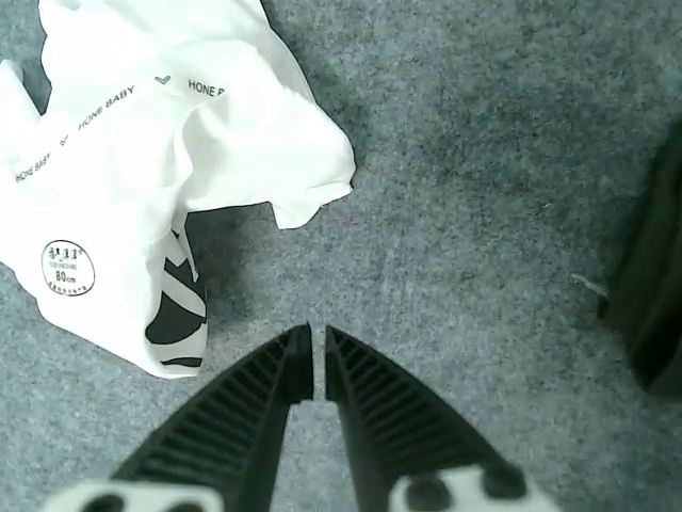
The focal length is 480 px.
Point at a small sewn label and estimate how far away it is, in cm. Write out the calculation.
Pixel: (67, 264)
Opposite edges: (68, 241), (68, 294)
Size in the image = 294 - 241 = 53 px
Actual size ≈ 2.1 cm
Depth = focal length · actual size / size in the image = 480 · 2.1 / 53 = 19.0 cm
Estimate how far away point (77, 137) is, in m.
0.186
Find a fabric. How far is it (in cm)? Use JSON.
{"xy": [183, 111], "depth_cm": 18.1}
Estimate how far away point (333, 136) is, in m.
0.204
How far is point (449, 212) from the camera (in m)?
0.236
